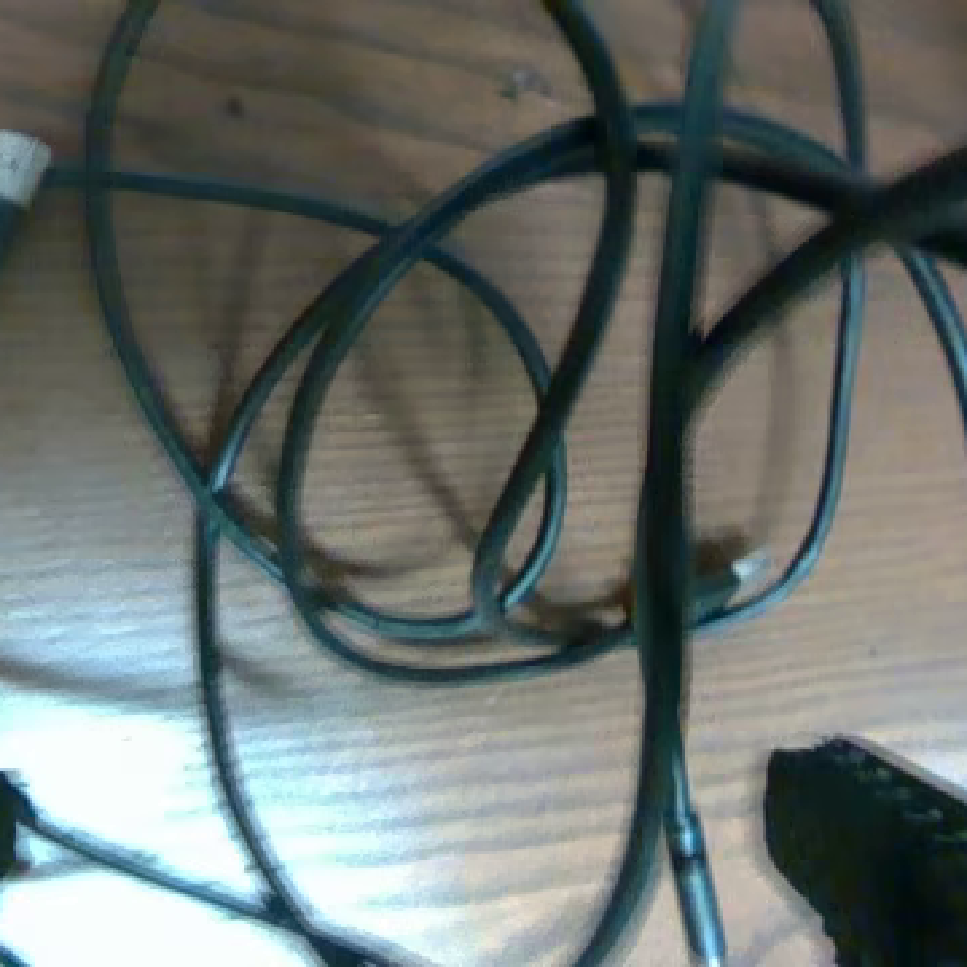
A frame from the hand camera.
[INFO] the small plug at (6, 175) left-right offset: 7.5 centimeters to the left.
[INFO] depth reading for the small plug at (6, 175): 17.3 centimeters.
